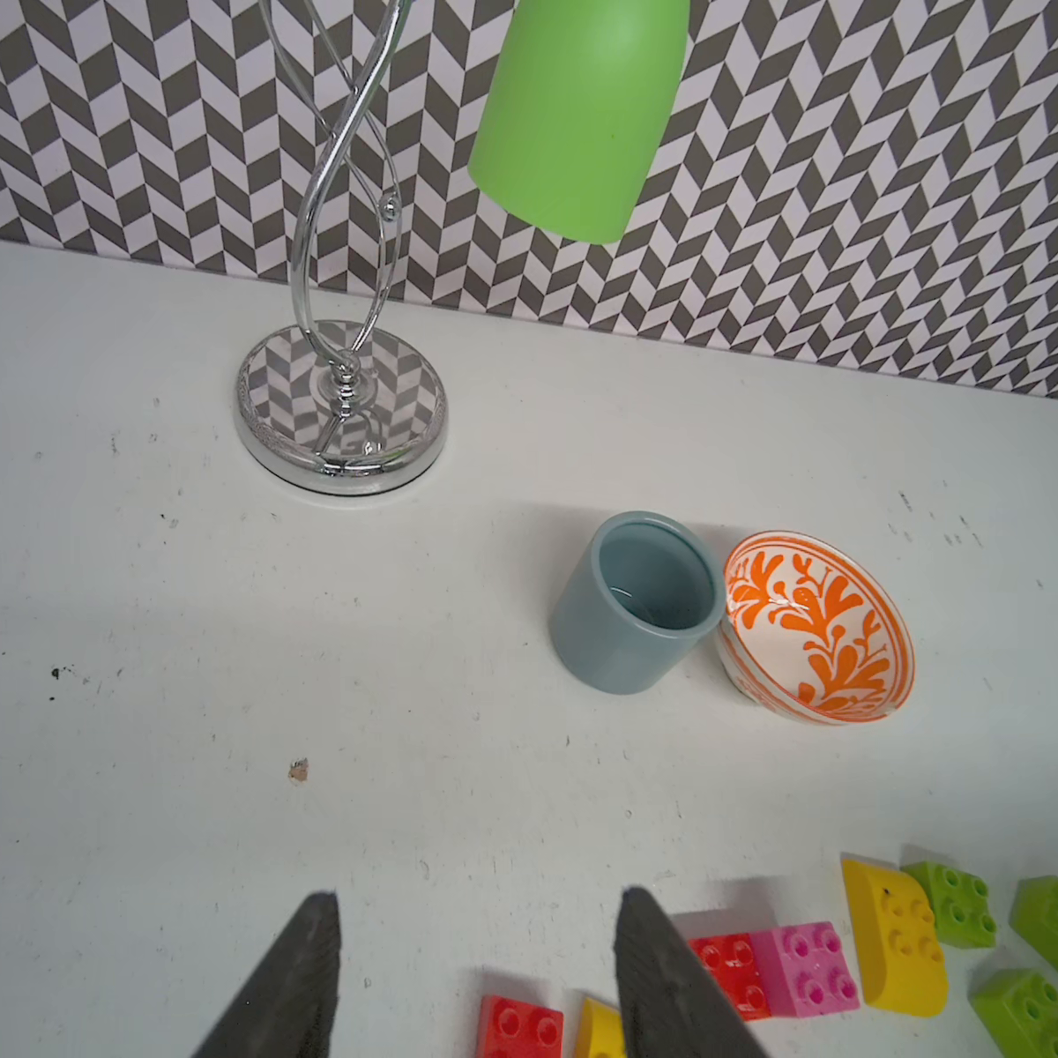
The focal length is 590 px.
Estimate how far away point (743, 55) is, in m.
0.41
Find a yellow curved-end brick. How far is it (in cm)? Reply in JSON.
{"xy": [905, 979], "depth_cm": 28.4}
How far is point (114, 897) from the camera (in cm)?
25.7
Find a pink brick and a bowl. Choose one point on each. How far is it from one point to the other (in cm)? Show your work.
Pink brick: at (805, 979), depth ≈ 25.5 cm
Bowl: at (816, 648), depth ≈ 37.6 cm
Difference across the image ≈ 14.3 cm
Depth difference = 37.6 - 25.5 = 12.1 cm
Distance = √(difference across the image² + depth difference²) = √(14.3² + 12.1²) = 18.7 cm
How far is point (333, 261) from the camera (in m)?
0.50
